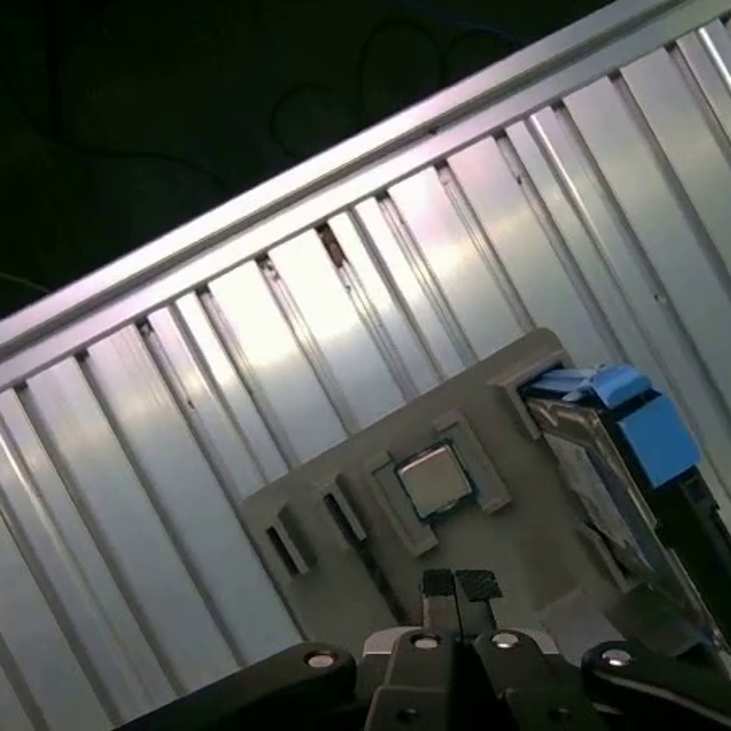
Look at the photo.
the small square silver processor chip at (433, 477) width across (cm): 3
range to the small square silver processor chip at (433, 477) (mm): 353
